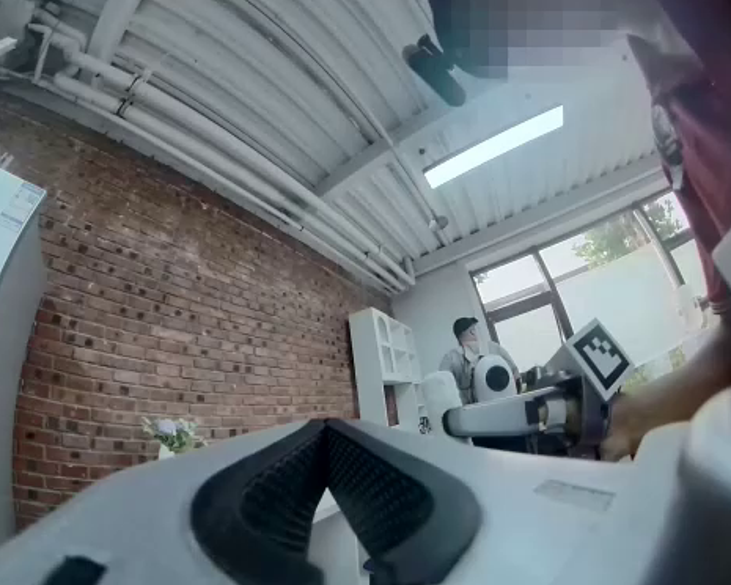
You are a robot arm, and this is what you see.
**Question:** please estimate depth for the spot at pixel 396,206
[metres]
**Answer:** 2.47

**Question:** Please tell me the depth of the spot at pixel 360,244 as seen from the camera. [metres]
**Answer:** 2.50

**Question:** Check whether the distance from the camera to the spot at pixel 217,173 is below 0.5 m. (Y/N)
**Answer:** N

**Question:** Measure how far the spot at pixel 151,123 and the spot at pixel 343,172 are from each other. [metres]
**Answer:** 1.42

